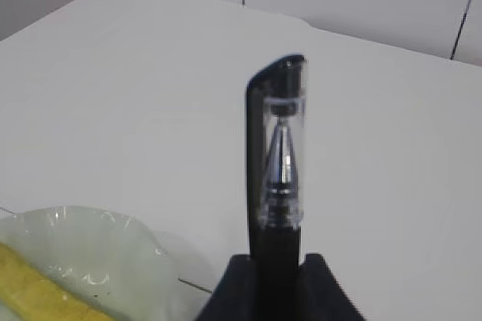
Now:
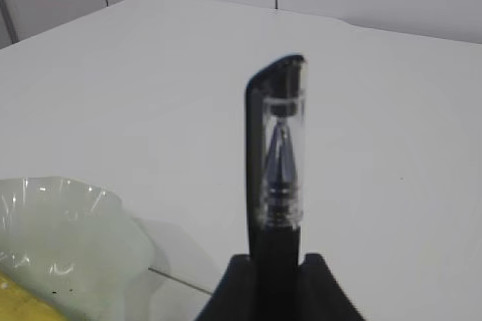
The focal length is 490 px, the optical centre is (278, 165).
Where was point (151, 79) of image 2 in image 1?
[138, 86]
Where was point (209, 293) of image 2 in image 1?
[211, 292]
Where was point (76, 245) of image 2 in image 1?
[109, 259]
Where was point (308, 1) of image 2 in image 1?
out of view
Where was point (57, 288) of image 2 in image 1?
[97, 292]
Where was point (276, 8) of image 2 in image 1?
[242, 4]
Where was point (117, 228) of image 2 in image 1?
[144, 249]
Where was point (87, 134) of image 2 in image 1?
[91, 147]
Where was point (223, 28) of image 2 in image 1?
[196, 26]
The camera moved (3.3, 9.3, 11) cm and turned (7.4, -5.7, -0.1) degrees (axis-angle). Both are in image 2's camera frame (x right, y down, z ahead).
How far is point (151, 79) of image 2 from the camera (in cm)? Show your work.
Same point in image 1: (138, 86)
Lens distortion: small
Without the rotation = (138, 86) rotated by (-7.4, 5.7, 0.1) degrees = (191, 151)
Parallax in y = 151 - 79 = 72 px
Pixels from centre = 151 - 165 = -14 px
Depth = (focal length · move down - pixels from centre · move ahead) / parallax = (490 · 9.3 - (-14) · 11) / 72 = (4557 - (-154)) / 72 = 4711 / 72 = 65.4 cm
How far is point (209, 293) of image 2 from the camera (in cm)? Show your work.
Same point in image 1: (211, 292)
Lens distortion: small
Without the rotation = (211, 292) rotated by (-7.4, 5.7, 0.1) degrees = (258, 361)
Parallax in y = 361 - 293 = 68 px
Pixels from centre = 361 - 165 = 196 px
Depth = (focal length · move down - pixels from centre · move ahead) / parallax = (490 · 9.3 - 196 · 11) / 68 = (4557 - 2156) / 68 = 2401 / 68 = 35.3 cm
